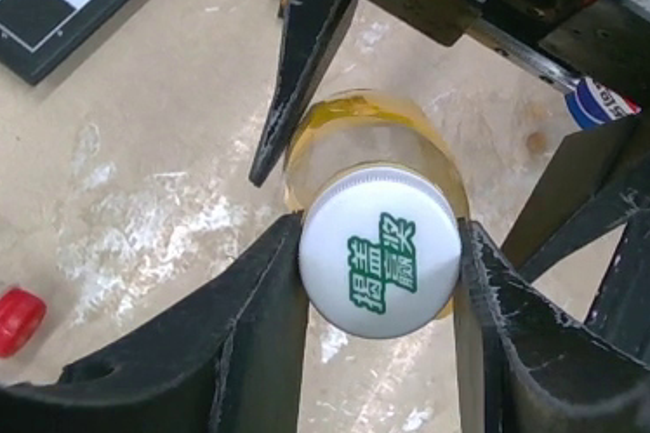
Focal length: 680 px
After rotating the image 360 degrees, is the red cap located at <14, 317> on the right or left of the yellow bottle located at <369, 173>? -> Left.
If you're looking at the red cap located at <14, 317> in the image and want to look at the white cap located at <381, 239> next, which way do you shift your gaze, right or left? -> Right.
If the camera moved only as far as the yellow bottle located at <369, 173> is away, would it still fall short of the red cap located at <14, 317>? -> Yes.
